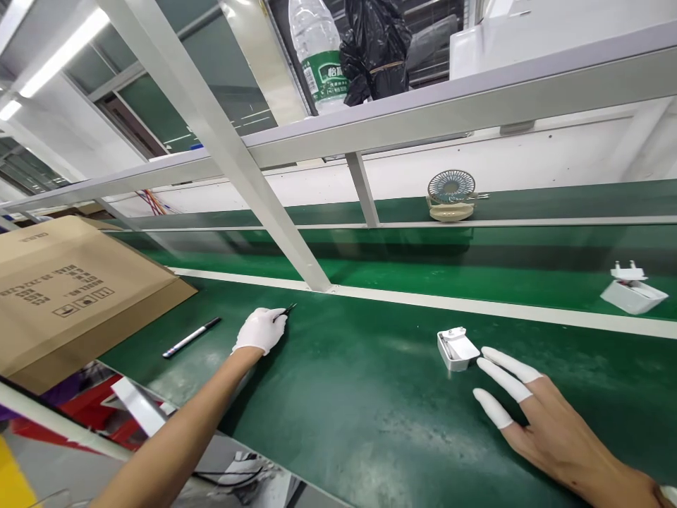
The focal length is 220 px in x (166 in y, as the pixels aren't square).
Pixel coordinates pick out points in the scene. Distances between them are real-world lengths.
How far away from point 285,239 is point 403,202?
2.762ft

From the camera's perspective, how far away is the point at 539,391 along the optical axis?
216 millimetres

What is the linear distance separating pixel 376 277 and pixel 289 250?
25.5 cm

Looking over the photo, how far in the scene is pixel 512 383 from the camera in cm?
23.0

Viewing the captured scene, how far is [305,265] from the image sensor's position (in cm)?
51.7

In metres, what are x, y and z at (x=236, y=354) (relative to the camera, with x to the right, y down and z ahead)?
(-0.183, 0.240, 0.416)

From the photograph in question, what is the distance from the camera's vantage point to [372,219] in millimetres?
869

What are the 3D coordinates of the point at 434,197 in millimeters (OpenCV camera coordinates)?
(358, -276, 789)

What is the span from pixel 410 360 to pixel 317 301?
0.285 metres

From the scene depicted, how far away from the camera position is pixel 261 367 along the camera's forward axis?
0.441m

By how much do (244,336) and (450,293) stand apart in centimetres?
46.2

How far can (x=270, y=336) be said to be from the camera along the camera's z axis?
0.455 metres

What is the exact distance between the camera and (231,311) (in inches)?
25.48

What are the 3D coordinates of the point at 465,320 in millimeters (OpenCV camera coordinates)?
(248, 172, 405)

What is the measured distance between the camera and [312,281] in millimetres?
558

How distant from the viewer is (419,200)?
105.2 centimetres
